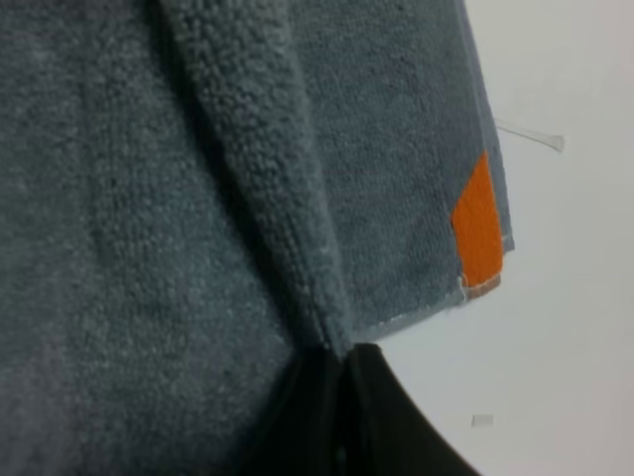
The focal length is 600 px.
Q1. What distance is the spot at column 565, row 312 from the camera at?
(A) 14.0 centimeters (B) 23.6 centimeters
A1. (B)

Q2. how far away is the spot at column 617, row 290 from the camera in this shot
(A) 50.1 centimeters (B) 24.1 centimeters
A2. (B)

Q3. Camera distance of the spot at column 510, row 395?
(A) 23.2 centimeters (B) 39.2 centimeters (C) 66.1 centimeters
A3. (A)

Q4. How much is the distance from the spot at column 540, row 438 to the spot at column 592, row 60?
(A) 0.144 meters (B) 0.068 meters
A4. (A)

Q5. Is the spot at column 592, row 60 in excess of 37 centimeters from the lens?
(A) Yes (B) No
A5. (B)

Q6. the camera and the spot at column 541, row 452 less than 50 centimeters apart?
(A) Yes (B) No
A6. (A)

